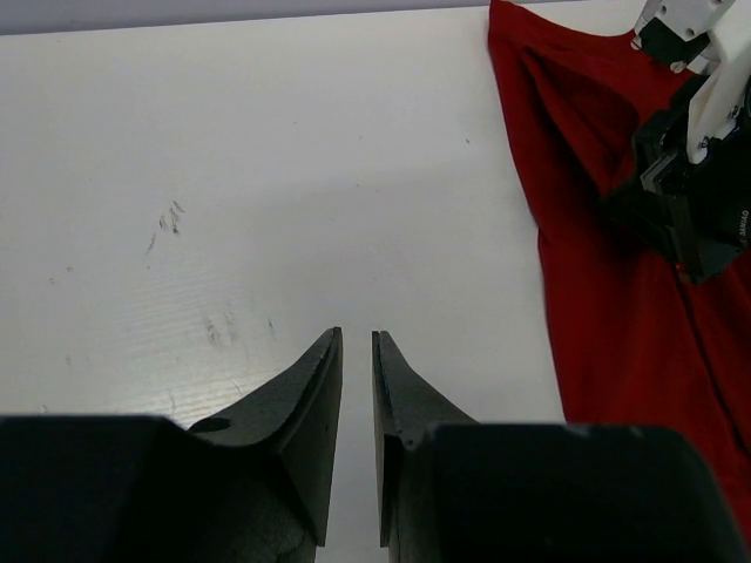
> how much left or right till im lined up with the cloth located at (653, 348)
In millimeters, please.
right 218 mm
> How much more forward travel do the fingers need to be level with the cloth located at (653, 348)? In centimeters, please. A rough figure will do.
approximately 11 cm
